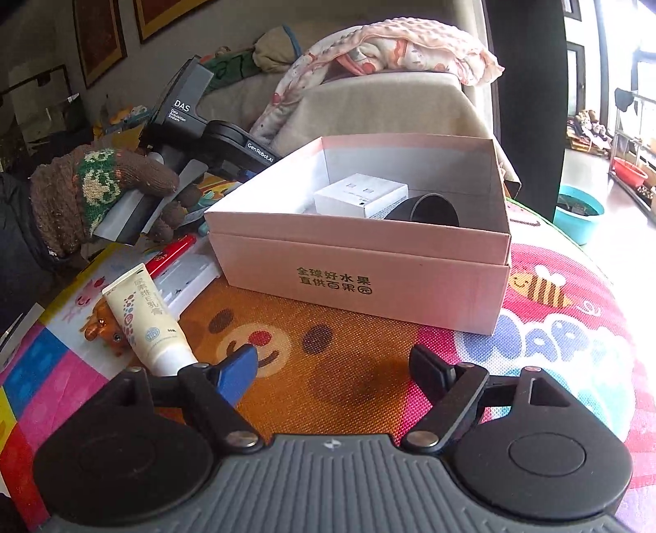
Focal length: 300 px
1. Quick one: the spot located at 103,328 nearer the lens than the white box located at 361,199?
Yep.
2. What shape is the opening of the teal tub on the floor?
The opening of the teal tub is round.
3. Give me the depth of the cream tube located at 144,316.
17.2 cm or so.
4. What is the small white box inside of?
The open pink box
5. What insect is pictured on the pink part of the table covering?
A yellow and brown striped bee is pictured there.
